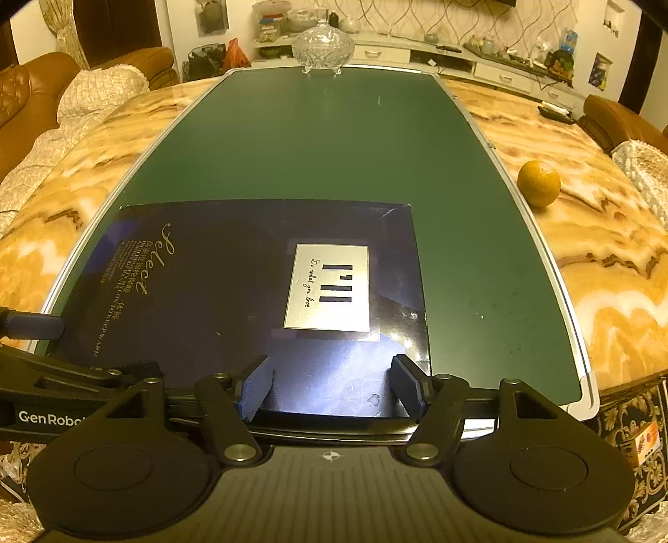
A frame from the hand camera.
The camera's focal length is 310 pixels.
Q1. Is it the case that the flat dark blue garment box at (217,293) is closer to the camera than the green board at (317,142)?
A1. yes

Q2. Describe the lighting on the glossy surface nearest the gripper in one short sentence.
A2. The light is bright enough to leave shiny reflections on the surface.

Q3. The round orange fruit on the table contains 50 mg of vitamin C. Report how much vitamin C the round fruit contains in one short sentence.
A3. The round fruit contains 50 mg of vitamin C.

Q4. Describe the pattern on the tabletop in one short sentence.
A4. The tabletop has a marble-like pattern of cream and orange-brown swirls with darker veins.

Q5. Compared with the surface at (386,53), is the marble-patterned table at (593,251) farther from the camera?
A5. no

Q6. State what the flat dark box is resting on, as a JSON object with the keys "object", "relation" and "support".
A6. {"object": "flat dark box", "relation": "on", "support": "green board"}

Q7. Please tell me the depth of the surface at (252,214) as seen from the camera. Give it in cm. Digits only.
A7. 23.3

